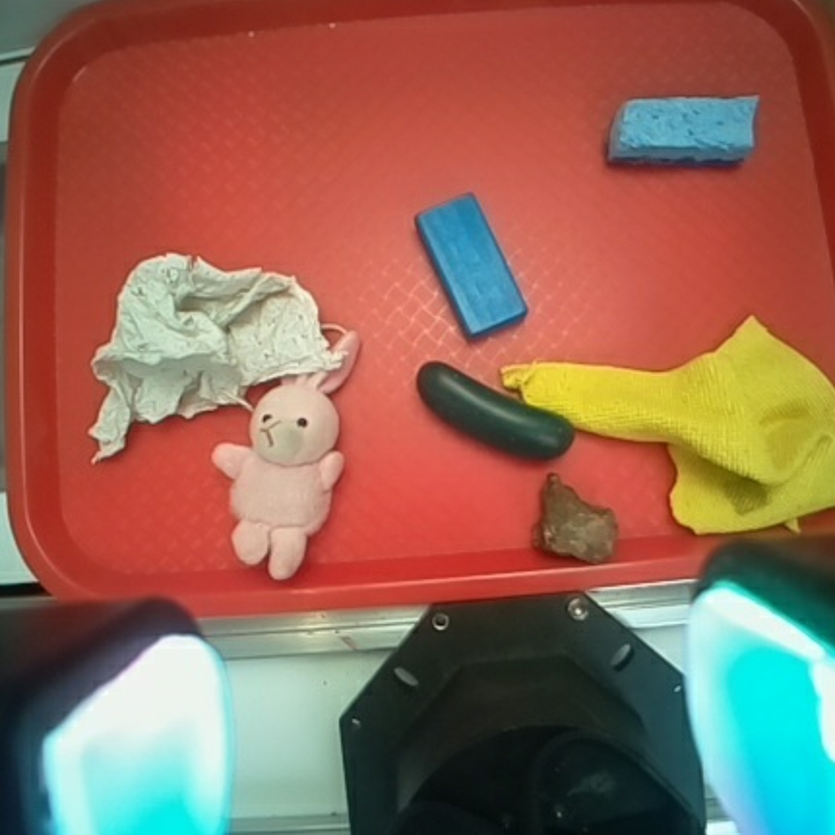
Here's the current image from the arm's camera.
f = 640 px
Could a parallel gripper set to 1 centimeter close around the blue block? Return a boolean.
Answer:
False
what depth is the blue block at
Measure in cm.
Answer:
27.9 centimeters from the camera.
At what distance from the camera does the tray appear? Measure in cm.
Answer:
The tray sits about 30.2 centimeters away.
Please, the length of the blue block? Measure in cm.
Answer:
I make the blue block about 6.0 centimeters.
